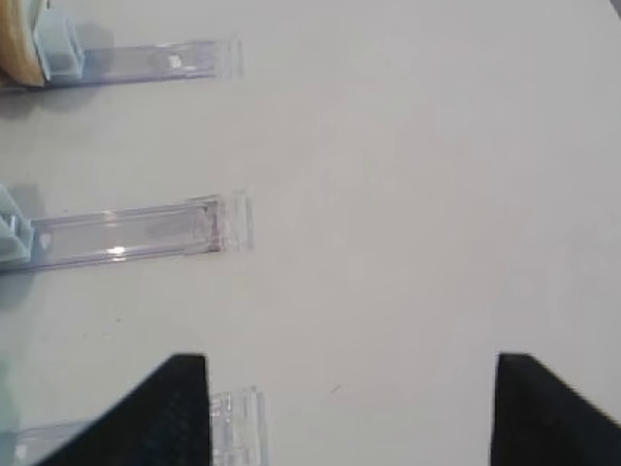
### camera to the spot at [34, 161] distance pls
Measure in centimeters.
That's 45.1 centimetres.

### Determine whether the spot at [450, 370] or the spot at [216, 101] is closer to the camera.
The spot at [450, 370] is nearer the lens.

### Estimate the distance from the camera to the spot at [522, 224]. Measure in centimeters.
Around 39.8 centimetres.

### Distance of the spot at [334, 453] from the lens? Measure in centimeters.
Roughly 32.4 centimetres from the viewpoint.

